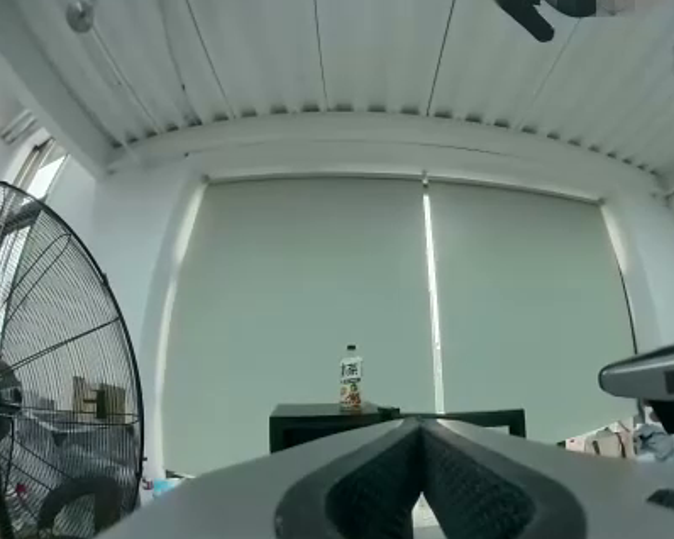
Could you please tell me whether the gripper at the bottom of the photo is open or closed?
It looks closed.
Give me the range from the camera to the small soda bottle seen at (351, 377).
Depth: 0.90 metres.
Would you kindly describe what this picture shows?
A gripper points toward a labelled bottle standing on a dark surface in front of two pale window blinds, with a large fan on the left and a white ribbed ceiling above.
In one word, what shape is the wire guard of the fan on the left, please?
Round
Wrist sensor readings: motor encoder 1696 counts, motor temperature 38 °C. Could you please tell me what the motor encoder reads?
The motor encoder reads 1696 counts.
